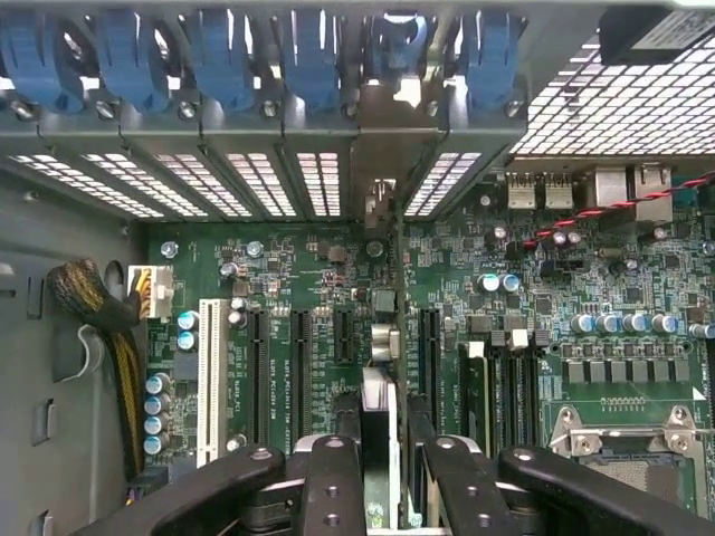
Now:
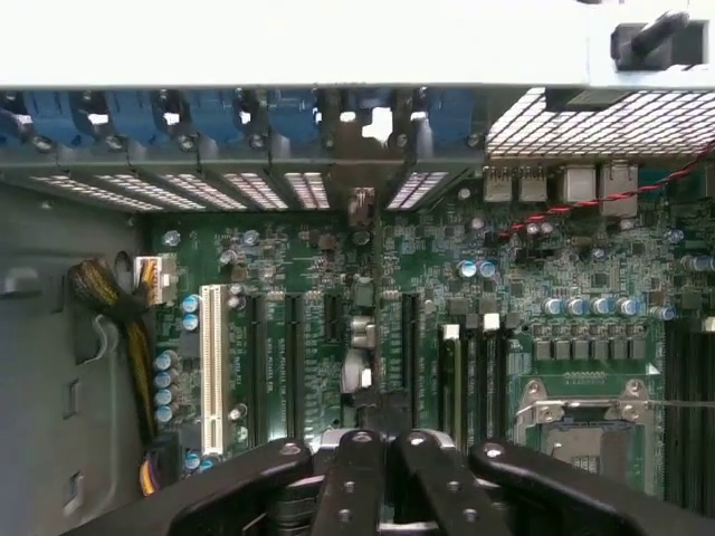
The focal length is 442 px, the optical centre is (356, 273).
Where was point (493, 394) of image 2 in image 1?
[523, 422]
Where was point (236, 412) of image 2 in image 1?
[233, 443]
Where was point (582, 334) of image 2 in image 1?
[617, 355]
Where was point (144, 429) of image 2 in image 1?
[130, 463]
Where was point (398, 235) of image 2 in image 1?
[413, 246]
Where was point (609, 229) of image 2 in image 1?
[640, 240]
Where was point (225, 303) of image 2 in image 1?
[224, 318]
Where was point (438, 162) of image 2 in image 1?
[474, 133]
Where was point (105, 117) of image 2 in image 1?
[96, 81]
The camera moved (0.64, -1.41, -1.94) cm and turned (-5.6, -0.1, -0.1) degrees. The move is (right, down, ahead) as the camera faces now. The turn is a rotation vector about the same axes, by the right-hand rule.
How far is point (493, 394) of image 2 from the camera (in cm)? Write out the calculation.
In image 1: (523, 422)
Lens distortion: small
With the camera's turn undone = (523, 422) rotated by (5.6, 0.1, 0.1) degrees = (519, 376)
Shift in x = 519 − 493 = 26 px
Pixels from centre = 519 − 356 = 163 px
Depth = (focal length × move right − pixels from centre × move ahead) / shift = (442 × 0.64 − 163 × (-1.94)) / 26 = (282.88 − (-316.22)) / 26 = 599.1 / 26 = 23.0 cm
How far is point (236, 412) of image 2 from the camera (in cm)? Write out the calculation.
In image 1: (233, 443)
Lens distortion: small
With the camera's turn undone = (233, 443) rotated by (5.6, 0.1, 0.1) degrees = (237, 395)
Shift in y = 395 − 412 = -17 px
Pixels from centre = 395 − 273 = 122 px
Depth = (focal length × move down − pixels from centre × move ahead) / shift = (442 × (-1.41) − 122 × (-1.94)) / (-17) = (-623.22 − (-236.68)) / (-17) = -386.54 / (-17) = 22.7 cm
